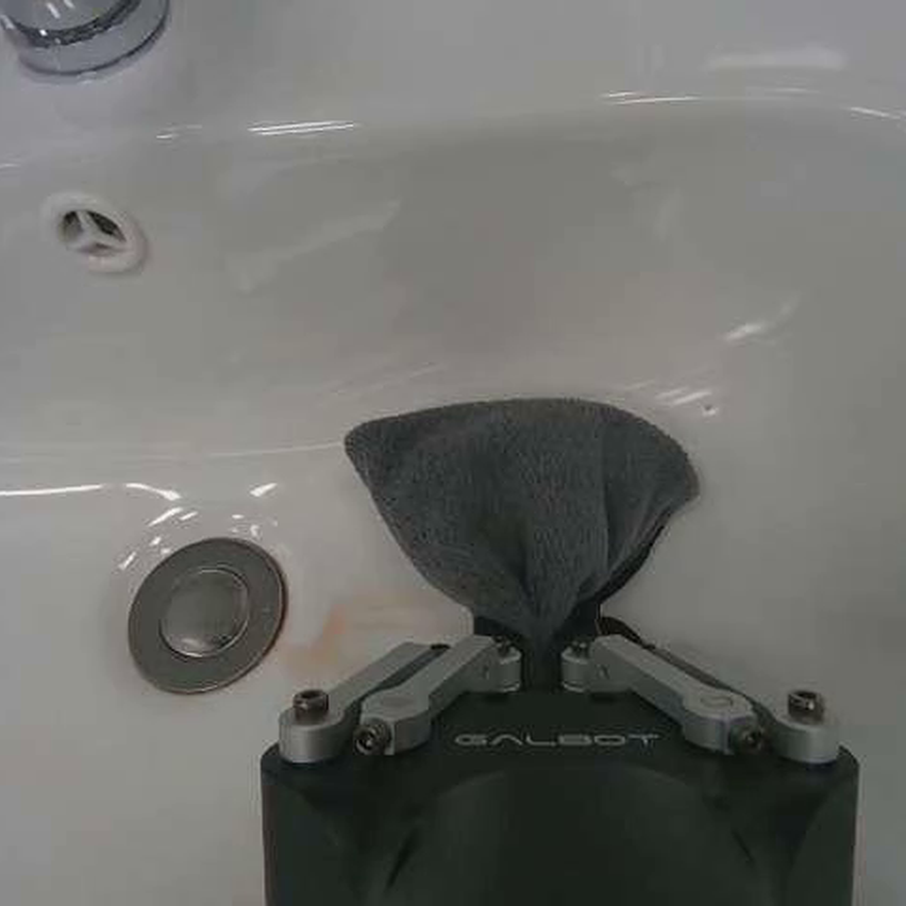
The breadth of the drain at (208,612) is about 6.0 centimeters.
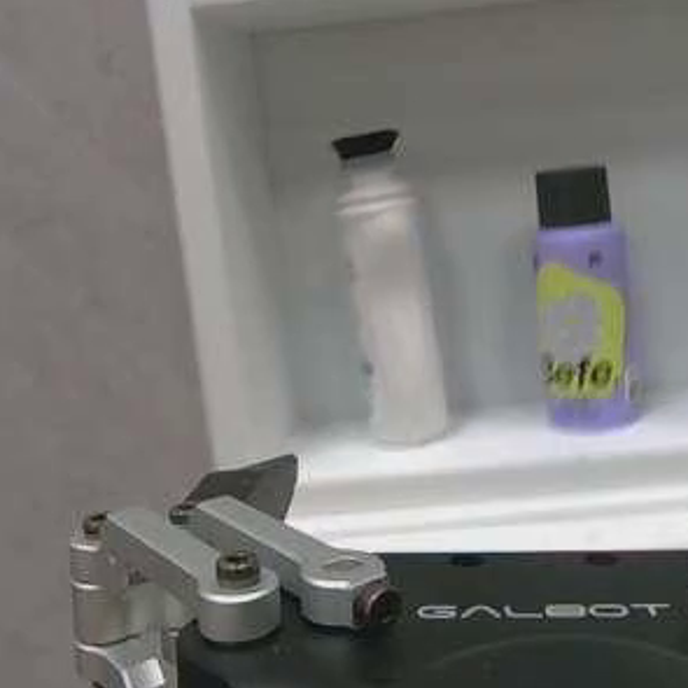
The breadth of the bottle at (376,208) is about 3.5 centimeters.
